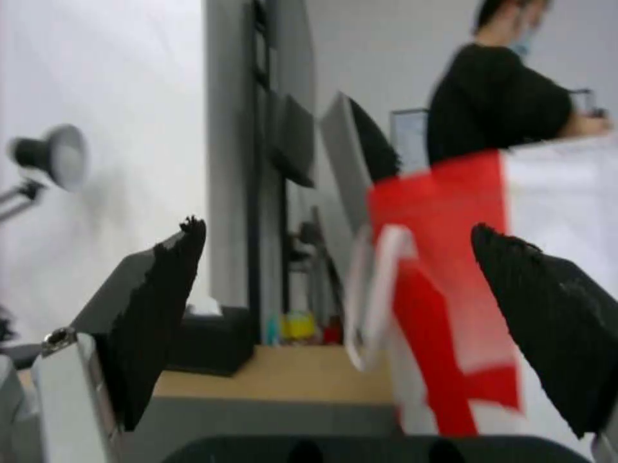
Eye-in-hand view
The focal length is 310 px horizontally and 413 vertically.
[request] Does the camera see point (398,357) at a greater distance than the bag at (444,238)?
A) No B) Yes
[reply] B)
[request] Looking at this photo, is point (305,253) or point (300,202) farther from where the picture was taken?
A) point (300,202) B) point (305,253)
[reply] A)
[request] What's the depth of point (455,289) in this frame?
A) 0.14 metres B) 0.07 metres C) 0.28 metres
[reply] C)
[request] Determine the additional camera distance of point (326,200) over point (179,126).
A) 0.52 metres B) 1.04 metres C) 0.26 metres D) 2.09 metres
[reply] D)
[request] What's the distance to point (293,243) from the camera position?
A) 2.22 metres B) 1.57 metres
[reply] A)
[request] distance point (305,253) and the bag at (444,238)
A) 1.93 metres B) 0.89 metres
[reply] A)
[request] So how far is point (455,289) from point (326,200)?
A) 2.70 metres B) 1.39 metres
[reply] A)
